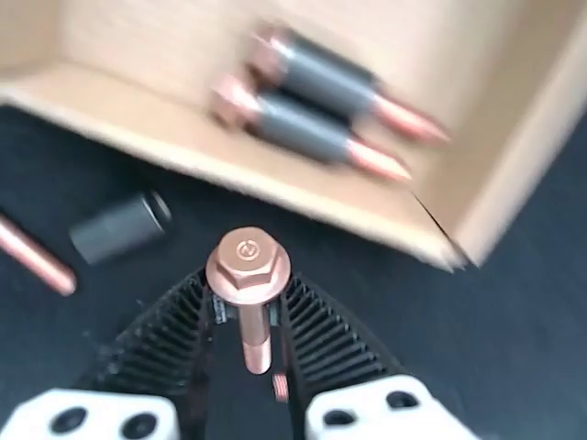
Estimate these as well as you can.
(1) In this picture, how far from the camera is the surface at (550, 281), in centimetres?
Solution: About 17.6 cm
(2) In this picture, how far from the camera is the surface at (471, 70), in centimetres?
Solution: About 12.9 cm
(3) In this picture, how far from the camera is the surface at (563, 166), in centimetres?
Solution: About 15.0 cm
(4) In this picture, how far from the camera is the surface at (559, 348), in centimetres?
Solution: About 19.5 cm
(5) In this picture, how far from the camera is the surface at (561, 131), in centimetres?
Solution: About 14.4 cm
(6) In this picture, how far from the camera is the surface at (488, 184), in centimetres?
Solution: About 11.4 cm
